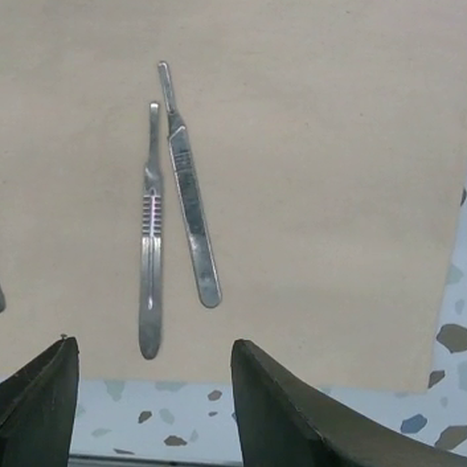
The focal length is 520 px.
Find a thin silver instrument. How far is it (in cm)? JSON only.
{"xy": [179, 136], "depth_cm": 25.3}
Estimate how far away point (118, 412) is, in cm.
31.1
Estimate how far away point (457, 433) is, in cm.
30.4
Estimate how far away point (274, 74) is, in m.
0.24
